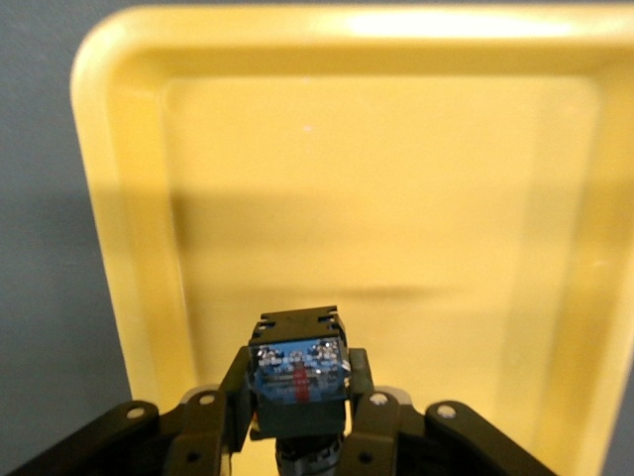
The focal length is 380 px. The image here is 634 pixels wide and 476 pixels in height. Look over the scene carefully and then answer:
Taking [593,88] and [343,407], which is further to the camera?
[593,88]

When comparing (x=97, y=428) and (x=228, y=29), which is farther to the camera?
(x=228, y=29)

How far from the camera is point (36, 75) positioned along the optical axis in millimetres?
185

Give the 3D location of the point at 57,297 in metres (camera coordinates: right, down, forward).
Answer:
(-0.153, 0.034, 0.221)

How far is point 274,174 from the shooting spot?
0.645 ft

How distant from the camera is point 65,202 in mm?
204

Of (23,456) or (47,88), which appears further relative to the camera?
(23,456)

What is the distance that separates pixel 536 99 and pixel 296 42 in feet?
0.397

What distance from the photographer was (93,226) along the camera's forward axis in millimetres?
209

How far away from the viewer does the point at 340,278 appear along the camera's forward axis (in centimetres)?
21.4

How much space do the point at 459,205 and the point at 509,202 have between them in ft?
0.089

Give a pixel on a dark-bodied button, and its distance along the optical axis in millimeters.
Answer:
(298, 370), 136 millimeters

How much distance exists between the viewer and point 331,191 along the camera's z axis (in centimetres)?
20.0

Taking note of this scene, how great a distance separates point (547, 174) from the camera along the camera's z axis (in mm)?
198

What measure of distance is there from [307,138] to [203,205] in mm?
65

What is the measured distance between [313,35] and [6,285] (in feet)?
0.719

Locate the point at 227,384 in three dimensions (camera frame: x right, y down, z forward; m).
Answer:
(-0.032, 0.049, 0.130)

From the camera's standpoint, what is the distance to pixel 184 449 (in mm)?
88
